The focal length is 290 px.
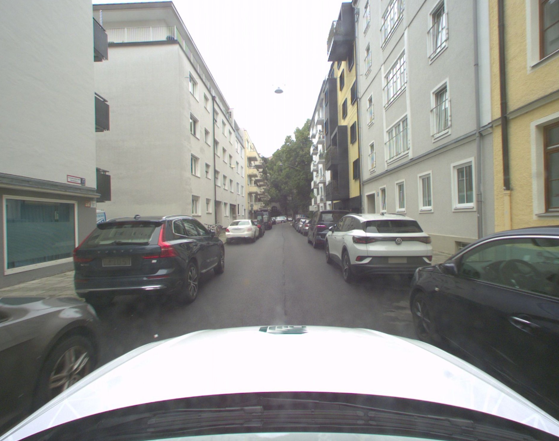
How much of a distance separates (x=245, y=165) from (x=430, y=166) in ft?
116

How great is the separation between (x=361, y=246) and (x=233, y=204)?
29086mm

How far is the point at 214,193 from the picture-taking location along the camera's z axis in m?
25.5

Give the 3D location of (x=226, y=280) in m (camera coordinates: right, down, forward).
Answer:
(-1.36, 1.50, 7.34)

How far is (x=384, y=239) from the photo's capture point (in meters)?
6.10

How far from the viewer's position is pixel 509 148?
7243mm

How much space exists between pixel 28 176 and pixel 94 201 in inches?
101

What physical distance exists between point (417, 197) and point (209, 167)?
17484mm

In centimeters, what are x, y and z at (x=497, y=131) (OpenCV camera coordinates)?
(580, -235, 768)

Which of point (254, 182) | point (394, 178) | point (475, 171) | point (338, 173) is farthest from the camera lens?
point (254, 182)

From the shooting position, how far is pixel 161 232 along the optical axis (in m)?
4.90

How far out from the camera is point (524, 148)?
680 centimetres

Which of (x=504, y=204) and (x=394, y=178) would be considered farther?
(x=394, y=178)

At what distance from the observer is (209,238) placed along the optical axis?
727cm

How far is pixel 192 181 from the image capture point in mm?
19720

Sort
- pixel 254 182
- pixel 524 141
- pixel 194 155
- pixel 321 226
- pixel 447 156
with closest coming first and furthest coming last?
pixel 524 141, pixel 447 156, pixel 321 226, pixel 194 155, pixel 254 182

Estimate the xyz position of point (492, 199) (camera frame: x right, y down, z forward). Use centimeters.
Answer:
(582, -57, 791)

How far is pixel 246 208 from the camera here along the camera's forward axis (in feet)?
145

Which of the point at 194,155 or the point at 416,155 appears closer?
the point at 416,155

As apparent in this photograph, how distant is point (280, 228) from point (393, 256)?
3360 centimetres

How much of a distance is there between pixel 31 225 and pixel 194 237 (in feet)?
14.6

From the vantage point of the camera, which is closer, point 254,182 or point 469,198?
point 469,198

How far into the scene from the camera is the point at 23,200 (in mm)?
7001
